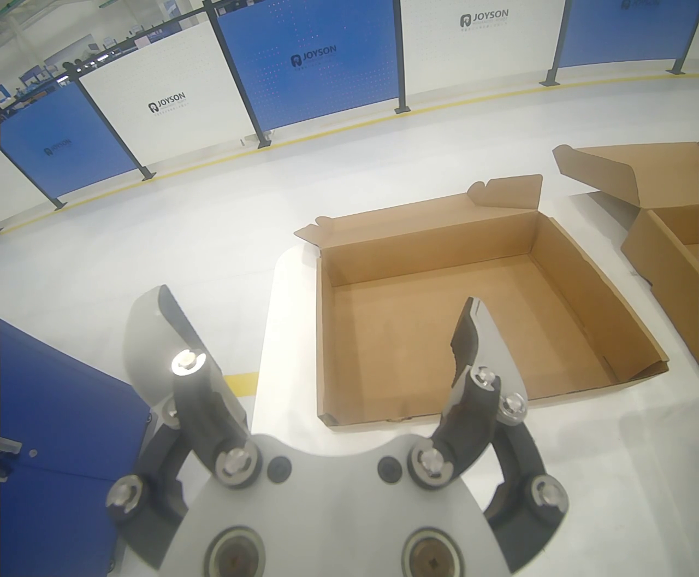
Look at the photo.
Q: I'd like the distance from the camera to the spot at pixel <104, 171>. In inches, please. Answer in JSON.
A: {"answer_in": 124.3}
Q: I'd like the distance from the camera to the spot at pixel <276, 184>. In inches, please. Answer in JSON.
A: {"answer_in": 91.1}
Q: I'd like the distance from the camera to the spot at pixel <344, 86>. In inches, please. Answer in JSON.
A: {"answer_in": 102.8}
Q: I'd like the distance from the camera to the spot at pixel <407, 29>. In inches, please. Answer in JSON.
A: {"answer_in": 87.4}
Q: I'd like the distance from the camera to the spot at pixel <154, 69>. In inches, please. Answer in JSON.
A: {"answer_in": 94.1}
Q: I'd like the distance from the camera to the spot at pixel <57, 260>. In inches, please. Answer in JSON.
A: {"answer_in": 92.7}
